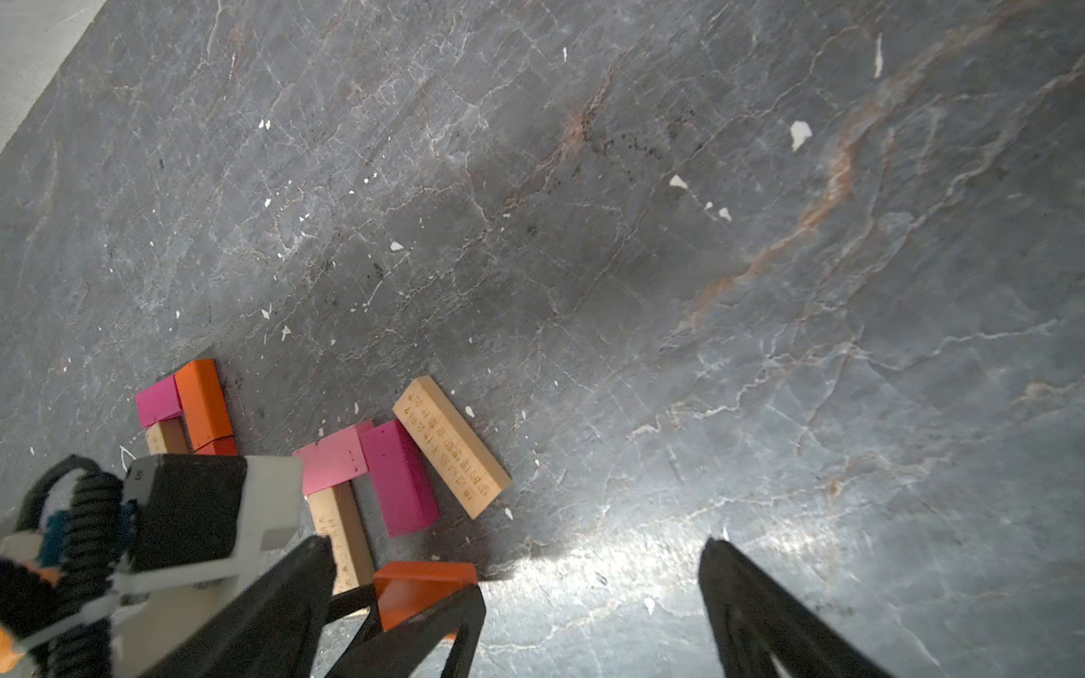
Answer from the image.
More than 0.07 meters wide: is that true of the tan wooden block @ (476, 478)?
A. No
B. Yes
A
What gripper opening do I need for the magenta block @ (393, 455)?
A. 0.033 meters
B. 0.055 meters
A
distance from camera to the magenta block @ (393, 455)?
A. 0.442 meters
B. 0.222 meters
B
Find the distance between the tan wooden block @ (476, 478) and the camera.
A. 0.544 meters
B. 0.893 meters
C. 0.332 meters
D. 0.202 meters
D
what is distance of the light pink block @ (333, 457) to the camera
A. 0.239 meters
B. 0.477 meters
A
